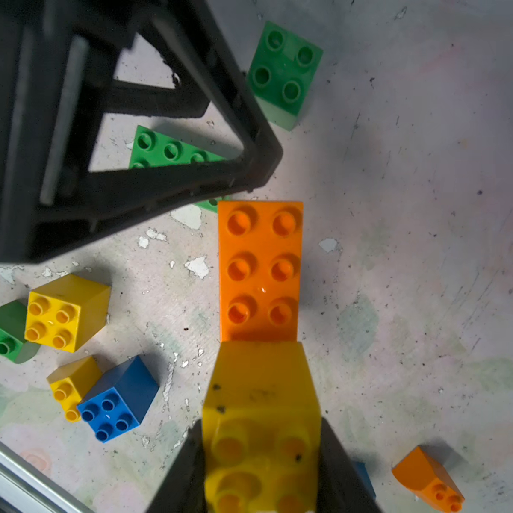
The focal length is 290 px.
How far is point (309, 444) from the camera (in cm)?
7.6
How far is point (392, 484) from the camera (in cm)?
25.5
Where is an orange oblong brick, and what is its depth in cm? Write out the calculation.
Position in the image: (259, 227)
Endpoints: (219, 270), (300, 271)
Span in pixels = √((300 - 219)² + (271 - 270)²) = 81 px
Actual span ≈ 3.0 cm
Distance from the camera = focal length · actual span / span in pixels = 290 · 3.0 / 81 = 10.7 cm
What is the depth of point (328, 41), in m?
0.179
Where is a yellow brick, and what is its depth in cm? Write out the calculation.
Position in the image: (262, 410)
Endpoints: (202, 426), (320, 426)
Span in pixels = 320 - 202 = 118 px
Actual span ≈ 3.1 cm
Distance from the camera = focal length · actual span / span in pixels = 290 · 3.1 / 118 = 7.6 cm
